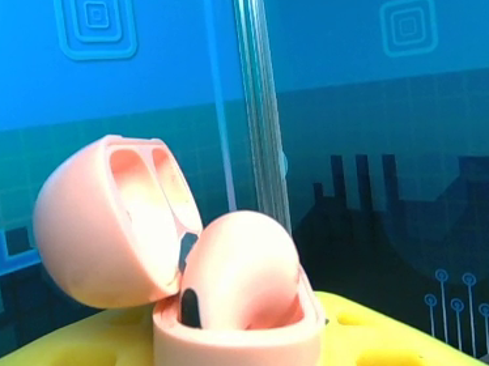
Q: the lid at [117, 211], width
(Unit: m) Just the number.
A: 0.022
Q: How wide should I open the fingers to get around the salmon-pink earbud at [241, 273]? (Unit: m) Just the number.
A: 0.016
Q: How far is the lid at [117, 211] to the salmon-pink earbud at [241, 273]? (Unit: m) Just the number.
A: 0.017
